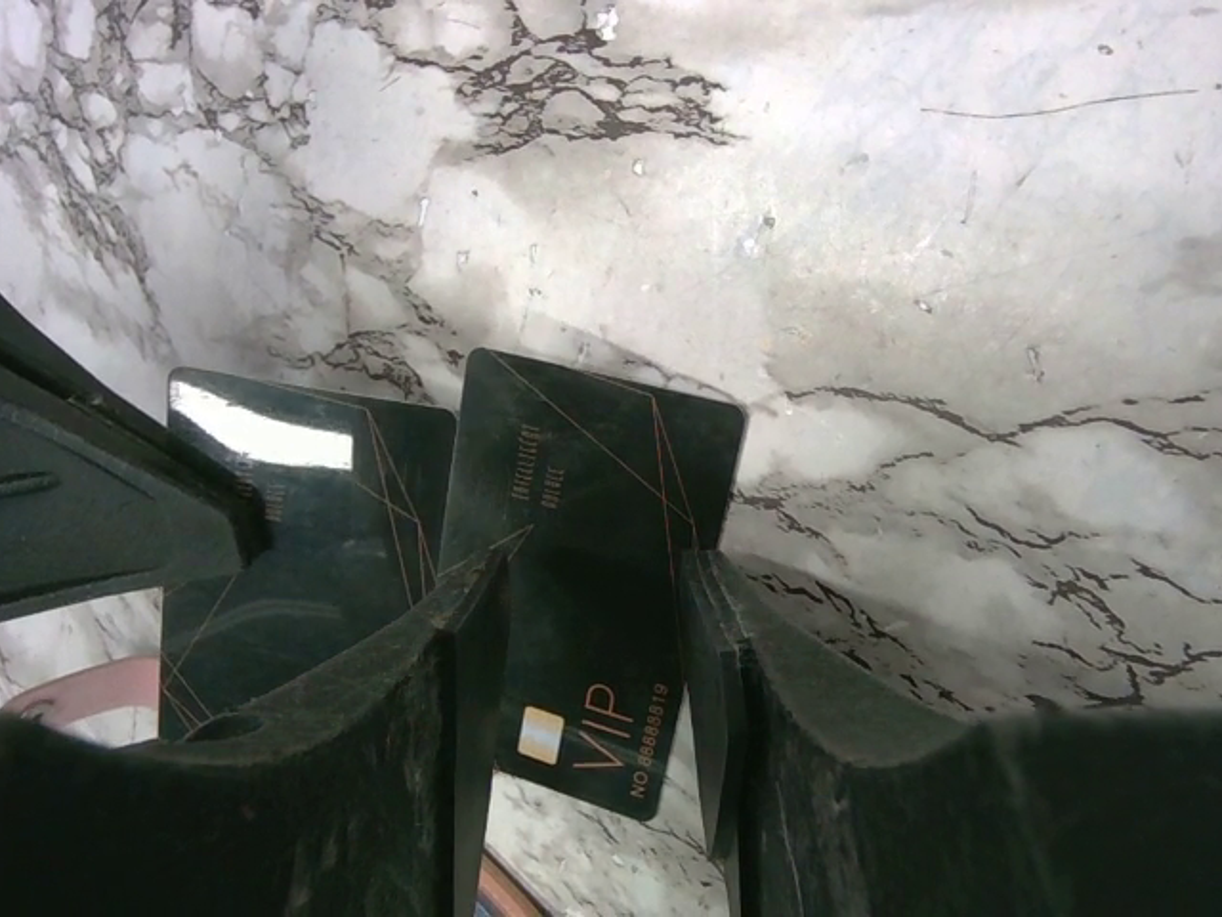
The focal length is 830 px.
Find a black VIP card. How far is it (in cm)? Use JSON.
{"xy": [592, 469], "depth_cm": 15.5}
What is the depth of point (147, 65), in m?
0.25
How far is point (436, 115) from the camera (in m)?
0.18
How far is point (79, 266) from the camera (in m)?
0.29
